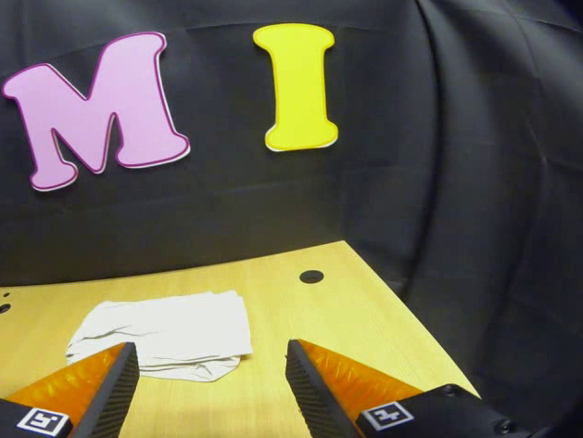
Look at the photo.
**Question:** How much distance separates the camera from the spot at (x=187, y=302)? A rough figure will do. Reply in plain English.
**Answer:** 54cm, roughly.

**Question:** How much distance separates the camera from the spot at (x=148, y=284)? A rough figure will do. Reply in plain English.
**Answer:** 66cm, roughly.

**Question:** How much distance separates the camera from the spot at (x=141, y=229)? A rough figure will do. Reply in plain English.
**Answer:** 61cm, roughly.

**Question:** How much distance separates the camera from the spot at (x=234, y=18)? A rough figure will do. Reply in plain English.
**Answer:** 45cm, roughly.

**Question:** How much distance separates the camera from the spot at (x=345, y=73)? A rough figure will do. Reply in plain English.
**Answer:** 55cm, roughly.

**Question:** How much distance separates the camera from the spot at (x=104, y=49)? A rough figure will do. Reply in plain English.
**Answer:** 40cm, roughly.

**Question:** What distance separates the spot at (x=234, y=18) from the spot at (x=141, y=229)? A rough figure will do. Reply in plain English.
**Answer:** Best guess: 57cm.

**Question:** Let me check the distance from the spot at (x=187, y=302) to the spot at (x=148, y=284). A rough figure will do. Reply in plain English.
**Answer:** I get 18cm.

